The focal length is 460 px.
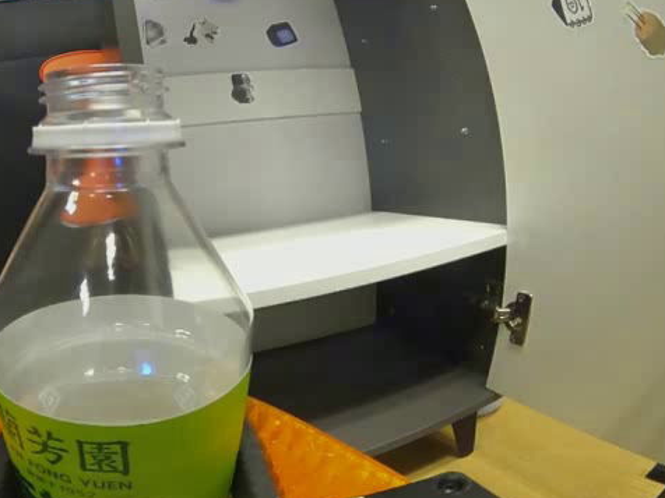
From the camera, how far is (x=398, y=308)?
0.65 meters

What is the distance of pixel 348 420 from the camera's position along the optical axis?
0.45m

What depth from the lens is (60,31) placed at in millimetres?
542

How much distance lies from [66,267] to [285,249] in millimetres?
367

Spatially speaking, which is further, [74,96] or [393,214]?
[393,214]

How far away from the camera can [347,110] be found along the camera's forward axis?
2.095 feet

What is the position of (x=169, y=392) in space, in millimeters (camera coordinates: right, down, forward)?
(-29, 33, 79)

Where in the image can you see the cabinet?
(337, 250)

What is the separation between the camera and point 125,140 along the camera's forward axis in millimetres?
76

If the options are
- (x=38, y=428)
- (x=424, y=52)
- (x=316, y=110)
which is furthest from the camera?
(x=316, y=110)

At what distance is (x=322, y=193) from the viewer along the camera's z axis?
0.64 m

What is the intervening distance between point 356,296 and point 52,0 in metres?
0.74

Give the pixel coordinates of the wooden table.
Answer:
(546, 473)

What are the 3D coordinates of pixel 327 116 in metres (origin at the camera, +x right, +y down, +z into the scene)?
(0.002, -0.211, 0.624)

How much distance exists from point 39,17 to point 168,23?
10.28 inches

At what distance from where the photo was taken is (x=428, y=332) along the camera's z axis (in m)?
0.61

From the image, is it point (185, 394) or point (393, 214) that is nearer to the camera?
point (185, 394)

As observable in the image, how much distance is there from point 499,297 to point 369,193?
288 mm

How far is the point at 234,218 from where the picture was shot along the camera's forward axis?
58.3 centimetres
